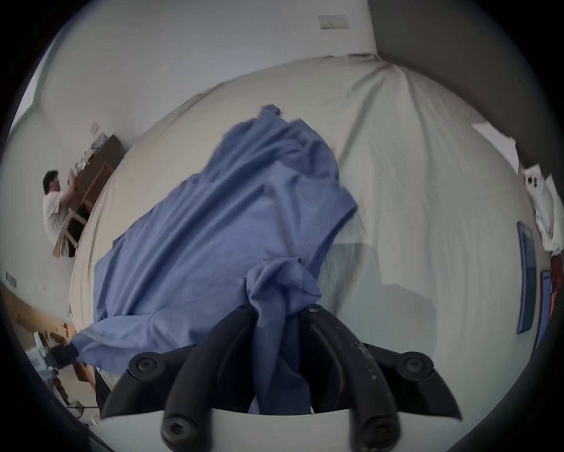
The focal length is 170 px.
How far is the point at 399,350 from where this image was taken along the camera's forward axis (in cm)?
9.0

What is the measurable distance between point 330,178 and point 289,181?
0.05m

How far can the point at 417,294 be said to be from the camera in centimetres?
10.7

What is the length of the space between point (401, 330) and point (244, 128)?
0.37 meters

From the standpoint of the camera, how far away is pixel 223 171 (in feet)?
0.79

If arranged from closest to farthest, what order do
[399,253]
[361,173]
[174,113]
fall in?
[399,253], [361,173], [174,113]

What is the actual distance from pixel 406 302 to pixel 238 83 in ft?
3.34

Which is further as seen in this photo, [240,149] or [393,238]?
[240,149]

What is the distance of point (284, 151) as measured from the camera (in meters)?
0.22

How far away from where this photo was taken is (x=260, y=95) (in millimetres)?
412

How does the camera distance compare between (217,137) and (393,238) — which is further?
(217,137)

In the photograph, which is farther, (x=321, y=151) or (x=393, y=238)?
(x=321, y=151)

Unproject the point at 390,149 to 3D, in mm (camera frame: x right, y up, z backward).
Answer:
(150, 107, -183)

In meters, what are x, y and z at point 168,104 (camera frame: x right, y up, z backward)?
(-0.862, 0.924, -0.839)

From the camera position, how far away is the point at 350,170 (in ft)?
0.60

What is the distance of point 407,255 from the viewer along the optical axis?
0.407 feet

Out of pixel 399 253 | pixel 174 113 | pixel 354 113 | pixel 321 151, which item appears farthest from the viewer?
pixel 174 113

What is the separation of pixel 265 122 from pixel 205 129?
0.772 feet

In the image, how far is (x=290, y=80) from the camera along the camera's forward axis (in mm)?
437

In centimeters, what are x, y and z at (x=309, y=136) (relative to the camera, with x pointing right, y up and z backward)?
(4.0, 13.2, -22.1)

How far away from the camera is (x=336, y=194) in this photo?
0.532 ft

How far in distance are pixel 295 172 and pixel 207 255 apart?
0.465 ft

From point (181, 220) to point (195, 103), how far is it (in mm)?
909
